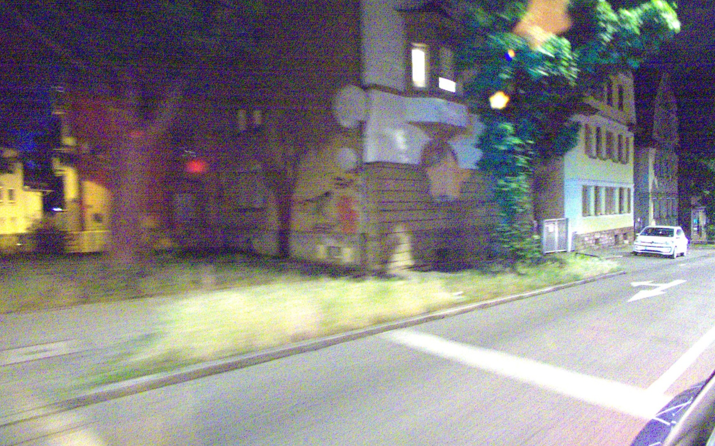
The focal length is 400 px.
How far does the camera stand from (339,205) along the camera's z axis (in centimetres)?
1195

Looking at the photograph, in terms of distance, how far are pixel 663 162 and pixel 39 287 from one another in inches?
1482

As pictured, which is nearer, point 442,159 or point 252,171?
point 442,159

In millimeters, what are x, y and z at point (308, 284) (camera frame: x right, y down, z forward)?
(-1051, 1274, 8527)

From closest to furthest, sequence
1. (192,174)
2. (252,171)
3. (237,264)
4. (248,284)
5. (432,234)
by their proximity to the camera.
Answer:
(248,284) → (237,264) → (432,234) → (252,171) → (192,174)

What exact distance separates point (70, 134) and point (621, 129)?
29700mm

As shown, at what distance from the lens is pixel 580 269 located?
11.1m

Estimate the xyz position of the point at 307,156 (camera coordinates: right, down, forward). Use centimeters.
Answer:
(-168, -212, 1312)

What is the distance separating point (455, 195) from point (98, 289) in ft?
33.4

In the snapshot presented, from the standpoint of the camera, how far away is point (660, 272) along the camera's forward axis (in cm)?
1250

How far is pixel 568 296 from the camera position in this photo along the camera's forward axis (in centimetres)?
829

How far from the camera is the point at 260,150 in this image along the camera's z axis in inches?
610

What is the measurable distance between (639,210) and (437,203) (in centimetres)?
2464

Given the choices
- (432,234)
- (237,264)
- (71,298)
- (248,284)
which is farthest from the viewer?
(432,234)

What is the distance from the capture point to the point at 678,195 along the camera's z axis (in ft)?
111

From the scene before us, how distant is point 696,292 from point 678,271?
486 centimetres

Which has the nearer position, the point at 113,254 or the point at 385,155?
the point at 113,254

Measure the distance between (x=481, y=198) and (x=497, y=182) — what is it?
4183mm

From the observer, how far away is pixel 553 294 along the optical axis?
8537mm

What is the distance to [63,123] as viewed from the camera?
58.9 feet

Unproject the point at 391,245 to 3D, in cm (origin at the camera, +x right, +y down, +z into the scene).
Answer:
(93, 59, 1095)

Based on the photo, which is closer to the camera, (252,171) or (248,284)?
(248,284)

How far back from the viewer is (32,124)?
15.3 m
